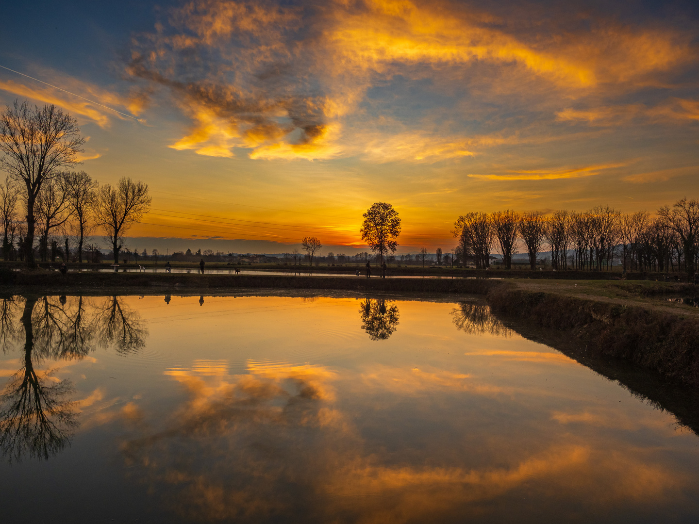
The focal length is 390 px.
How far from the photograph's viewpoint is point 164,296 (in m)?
29.1

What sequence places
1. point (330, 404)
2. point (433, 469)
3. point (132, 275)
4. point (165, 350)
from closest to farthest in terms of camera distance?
point (433, 469) < point (330, 404) < point (165, 350) < point (132, 275)

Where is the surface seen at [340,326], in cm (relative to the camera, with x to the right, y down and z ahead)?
(-45, 303, 1833)

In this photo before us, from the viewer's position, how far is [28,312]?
68.5ft

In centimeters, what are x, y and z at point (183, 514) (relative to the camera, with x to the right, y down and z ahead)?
(-211, 320, 495)

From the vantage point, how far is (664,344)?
12.1m

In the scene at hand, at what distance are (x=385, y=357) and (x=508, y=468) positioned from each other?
6925mm

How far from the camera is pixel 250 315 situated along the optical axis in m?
20.8

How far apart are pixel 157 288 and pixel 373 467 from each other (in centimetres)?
3334

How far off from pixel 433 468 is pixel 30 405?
28.1 ft

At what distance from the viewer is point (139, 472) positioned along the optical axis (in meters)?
5.83

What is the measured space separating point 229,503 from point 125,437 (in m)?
2.98

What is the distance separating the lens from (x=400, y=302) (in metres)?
29.3

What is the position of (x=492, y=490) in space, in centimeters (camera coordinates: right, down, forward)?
(207, 331, 564)

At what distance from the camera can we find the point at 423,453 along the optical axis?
21.8 ft

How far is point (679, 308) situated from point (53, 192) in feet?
242

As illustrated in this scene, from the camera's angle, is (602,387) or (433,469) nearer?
(433,469)

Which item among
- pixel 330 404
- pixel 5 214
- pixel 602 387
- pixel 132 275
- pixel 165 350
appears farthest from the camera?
pixel 5 214

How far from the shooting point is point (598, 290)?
2469 centimetres

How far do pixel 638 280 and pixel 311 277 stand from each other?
38.4 metres

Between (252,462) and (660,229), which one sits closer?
(252,462)

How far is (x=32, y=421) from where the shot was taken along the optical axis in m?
7.66
